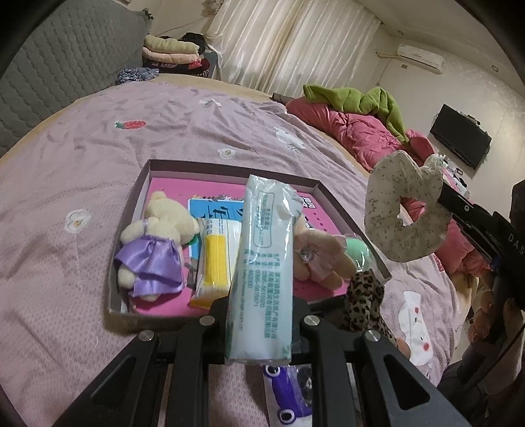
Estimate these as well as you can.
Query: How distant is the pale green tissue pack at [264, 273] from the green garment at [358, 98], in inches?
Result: Approximately 46.9 in
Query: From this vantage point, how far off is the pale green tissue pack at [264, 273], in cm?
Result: Approximately 6.6 cm
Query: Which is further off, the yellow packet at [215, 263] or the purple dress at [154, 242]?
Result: The yellow packet
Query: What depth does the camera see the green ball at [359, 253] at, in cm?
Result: Approximately 22.3 cm
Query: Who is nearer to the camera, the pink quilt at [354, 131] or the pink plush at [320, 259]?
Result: The pink plush
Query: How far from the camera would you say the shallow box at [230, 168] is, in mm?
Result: Approximately 300 mm
